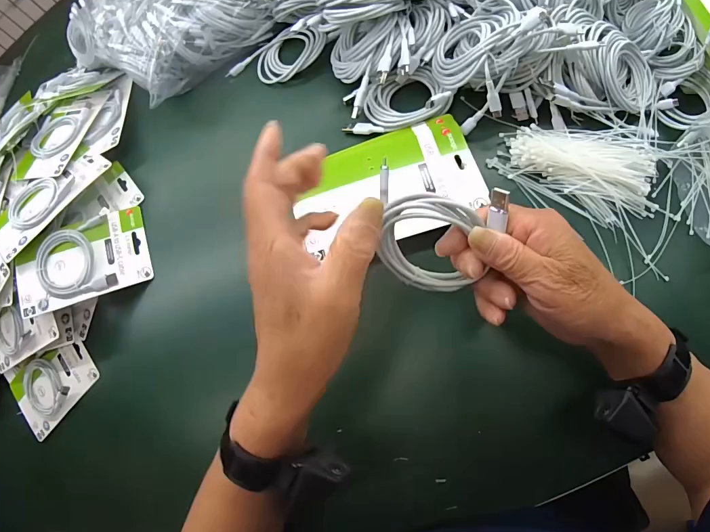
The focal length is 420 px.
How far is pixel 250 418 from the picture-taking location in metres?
0.251

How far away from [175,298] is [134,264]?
0.218 feet

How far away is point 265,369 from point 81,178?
0.386 m

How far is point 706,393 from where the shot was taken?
0.234 meters

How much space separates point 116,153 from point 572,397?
2.088 ft

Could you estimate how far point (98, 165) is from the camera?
44.3 cm

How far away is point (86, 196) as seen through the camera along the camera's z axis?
0.474 meters

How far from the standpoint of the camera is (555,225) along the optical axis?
0.836 feet

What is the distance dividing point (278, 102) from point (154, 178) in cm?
18.6

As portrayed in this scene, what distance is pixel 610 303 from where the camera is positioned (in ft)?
0.789

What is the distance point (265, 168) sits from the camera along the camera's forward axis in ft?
0.836

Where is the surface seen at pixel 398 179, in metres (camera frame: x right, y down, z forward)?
(0.040, -0.082, 0.391)

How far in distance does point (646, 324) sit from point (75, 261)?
21.94 inches

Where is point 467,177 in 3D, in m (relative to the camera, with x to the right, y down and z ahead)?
(0.105, -0.085, 0.383)

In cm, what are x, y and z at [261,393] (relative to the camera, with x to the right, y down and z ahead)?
(-5.9, 7.8, 24.8)

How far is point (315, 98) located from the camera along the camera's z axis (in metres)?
0.456

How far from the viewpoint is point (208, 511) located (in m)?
0.269

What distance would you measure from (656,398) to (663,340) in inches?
2.06
